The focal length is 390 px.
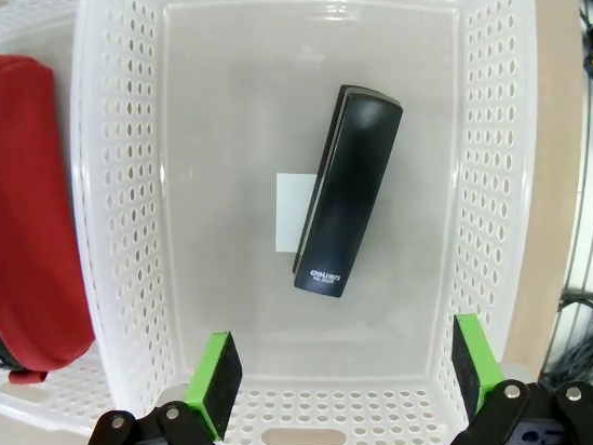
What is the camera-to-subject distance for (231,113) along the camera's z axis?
229 millimetres

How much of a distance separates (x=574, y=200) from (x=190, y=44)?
28.3cm

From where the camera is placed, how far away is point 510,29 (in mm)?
156

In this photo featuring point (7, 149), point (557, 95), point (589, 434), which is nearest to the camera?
point (589, 434)

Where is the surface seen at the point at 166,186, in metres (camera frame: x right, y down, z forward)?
(-0.083, -0.023, 0.241)

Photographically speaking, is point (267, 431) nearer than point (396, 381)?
Yes

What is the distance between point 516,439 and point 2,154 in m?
0.277

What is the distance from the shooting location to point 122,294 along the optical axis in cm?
20.0

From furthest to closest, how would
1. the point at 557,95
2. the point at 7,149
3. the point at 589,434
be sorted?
1. the point at 557,95
2. the point at 7,149
3. the point at 589,434

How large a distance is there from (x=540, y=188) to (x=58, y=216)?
324 millimetres

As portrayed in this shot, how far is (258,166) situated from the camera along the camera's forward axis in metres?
0.236

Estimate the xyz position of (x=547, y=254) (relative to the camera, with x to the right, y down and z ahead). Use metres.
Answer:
(0.182, 0.023, 0.244)

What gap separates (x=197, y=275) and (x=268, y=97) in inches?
4.86

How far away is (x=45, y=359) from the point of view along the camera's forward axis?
7.60 inches

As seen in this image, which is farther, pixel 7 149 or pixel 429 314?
pixel 429 314

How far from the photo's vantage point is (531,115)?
0.505 feet

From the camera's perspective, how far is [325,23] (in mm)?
213

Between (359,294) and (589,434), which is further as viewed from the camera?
(359,294)

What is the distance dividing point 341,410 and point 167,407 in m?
0.173

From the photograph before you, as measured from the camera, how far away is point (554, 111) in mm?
221

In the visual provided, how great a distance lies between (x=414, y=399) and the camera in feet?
0.804

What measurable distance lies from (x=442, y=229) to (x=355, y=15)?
0.144 meters

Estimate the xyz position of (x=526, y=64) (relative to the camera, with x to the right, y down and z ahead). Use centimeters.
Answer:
(10.7, -7.4, 15.1)
